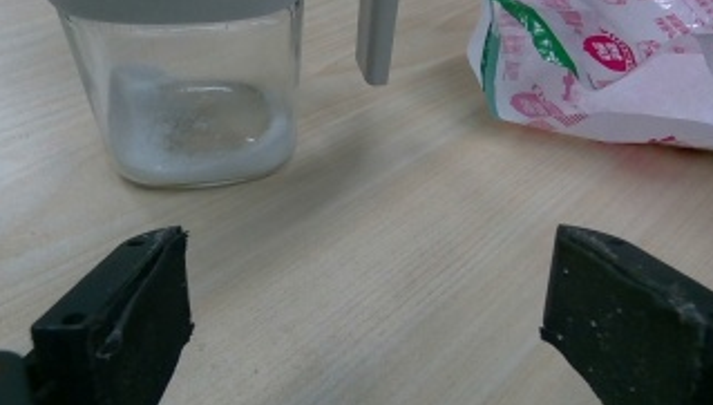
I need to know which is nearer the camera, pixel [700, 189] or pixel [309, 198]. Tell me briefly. Pixel [309, 198] is nearer the lens.
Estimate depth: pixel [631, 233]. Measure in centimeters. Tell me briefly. Looks like 19.6 cm.
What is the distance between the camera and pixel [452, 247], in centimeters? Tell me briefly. Approximately 17.9 cm.
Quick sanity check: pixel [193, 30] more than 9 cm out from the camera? Yes.
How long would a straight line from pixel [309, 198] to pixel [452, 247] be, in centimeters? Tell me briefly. 5.6 cm
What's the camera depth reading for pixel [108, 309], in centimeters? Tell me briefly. Around 6.5 cm.
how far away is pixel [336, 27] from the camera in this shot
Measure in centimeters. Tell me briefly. Looks like 27.2 cm.
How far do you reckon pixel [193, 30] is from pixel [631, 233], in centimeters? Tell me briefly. I'd say 17.6 cm.
